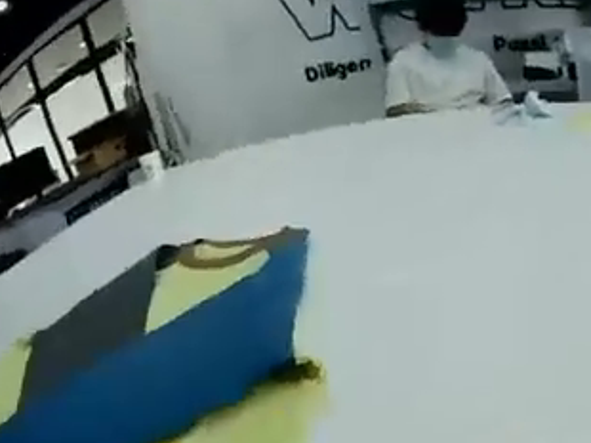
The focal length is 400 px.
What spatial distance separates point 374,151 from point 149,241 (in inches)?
16.29

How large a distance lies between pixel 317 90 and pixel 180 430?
274.9 cm

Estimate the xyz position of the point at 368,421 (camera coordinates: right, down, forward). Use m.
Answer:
(0.037, 0.096, 0.177)

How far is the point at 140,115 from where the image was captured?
106.60 inches

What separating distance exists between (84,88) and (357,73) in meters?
2.98

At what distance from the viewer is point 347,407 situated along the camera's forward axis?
0.19 metres

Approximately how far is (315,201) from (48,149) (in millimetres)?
4906

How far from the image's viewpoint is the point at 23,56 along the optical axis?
3.76 metres

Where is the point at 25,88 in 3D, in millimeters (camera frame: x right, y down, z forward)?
(-3252, -1803, 4004)

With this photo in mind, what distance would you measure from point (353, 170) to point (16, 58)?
16.758 feet

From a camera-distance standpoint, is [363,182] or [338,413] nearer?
[338,413]

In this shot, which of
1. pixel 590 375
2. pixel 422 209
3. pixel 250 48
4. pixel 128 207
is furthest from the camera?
pixel 250 48

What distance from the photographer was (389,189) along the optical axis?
1.624 feet

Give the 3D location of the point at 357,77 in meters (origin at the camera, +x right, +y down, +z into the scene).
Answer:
(0.423, -0.992, 2.619)

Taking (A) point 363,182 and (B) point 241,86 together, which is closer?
(A) point 363,182

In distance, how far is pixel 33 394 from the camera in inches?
10.30

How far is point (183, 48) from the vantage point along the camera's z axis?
105.89 inches

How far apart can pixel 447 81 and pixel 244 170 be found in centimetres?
107.2

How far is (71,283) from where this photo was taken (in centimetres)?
51.7

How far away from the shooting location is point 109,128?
11.883 ft

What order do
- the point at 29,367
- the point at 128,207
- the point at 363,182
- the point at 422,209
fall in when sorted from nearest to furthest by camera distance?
1. the point at 29,367
2. the point at 422,209
3. the point at 363,182
4. the point at 128,207

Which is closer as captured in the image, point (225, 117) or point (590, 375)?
point (590, 375)

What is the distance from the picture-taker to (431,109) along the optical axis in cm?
153.4
